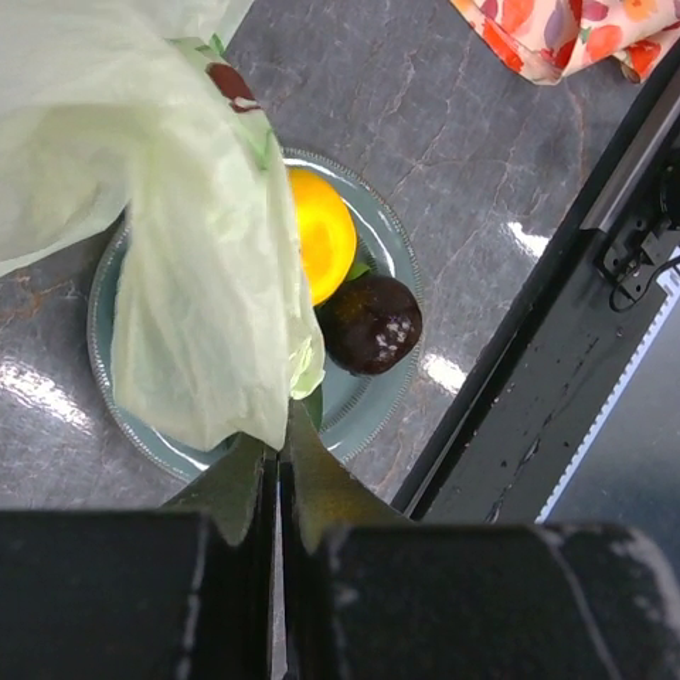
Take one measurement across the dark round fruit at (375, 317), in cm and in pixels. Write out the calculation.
True size ≈ 6.1 cm
Edges: (333, 358), (407, 288)
Size in pixels = √((407 − 333)² + (358 − 288)²) = 102 px
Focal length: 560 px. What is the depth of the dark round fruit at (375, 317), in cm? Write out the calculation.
Distance from the camera = focal length × true size ÷ size in pixels = 560 × 6.1 ÷ 102 = 33.5 cm
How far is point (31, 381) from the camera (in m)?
0.318
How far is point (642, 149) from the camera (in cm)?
46.2
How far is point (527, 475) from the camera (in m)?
0.482
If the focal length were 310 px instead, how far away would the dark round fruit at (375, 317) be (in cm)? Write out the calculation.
Distance from the camera = focal length × true size ÷ size in pixels = 310 × 6.1 ÷ 102 = 18.5 cm
